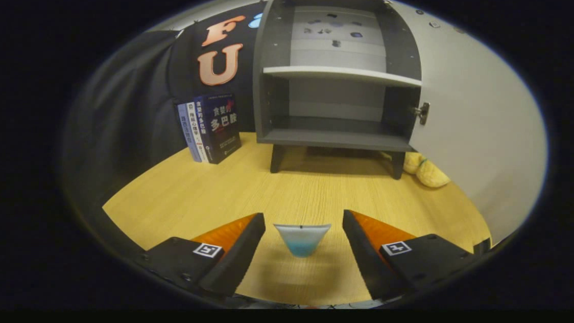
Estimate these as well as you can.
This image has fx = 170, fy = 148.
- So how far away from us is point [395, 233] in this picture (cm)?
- 9.1cm
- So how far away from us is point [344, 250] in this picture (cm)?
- 22.1cm
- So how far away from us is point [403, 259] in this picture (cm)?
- 5.5cm
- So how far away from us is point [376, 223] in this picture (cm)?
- 11.3cm
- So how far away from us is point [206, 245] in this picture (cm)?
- 8.2cm
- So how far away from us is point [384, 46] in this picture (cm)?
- 45.3cm
